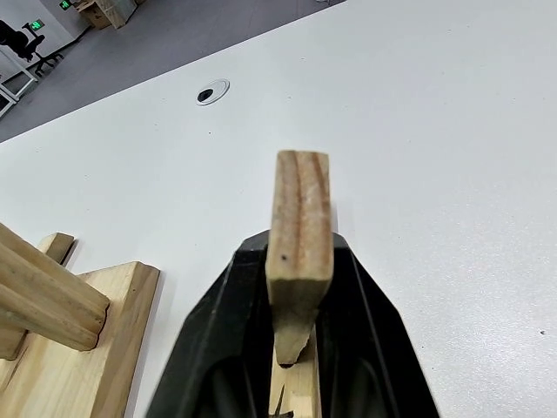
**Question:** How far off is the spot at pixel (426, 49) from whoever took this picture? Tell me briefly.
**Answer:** 24.6cm or so.

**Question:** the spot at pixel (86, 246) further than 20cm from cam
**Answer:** Yes

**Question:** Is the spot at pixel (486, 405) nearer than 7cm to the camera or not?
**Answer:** No

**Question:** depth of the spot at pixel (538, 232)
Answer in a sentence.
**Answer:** That's 14.6cm.

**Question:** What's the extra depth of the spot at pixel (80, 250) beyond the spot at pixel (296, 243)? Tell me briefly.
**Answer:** By about 21.8cm.

